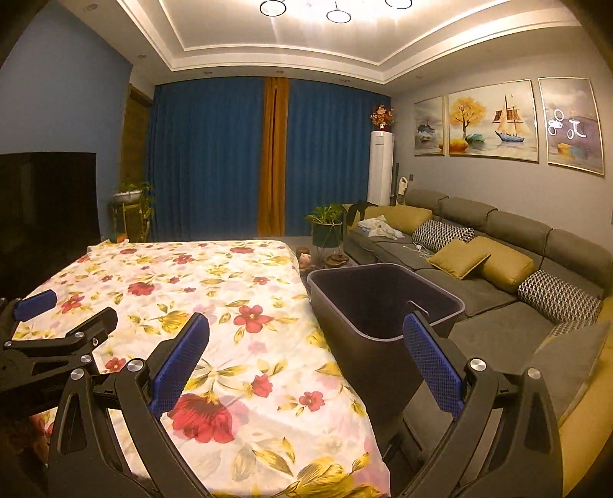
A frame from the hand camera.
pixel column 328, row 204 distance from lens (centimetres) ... 347.1
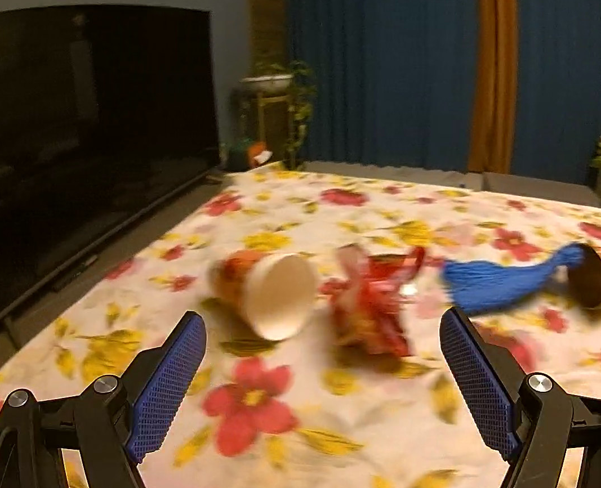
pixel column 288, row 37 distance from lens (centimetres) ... 274.9
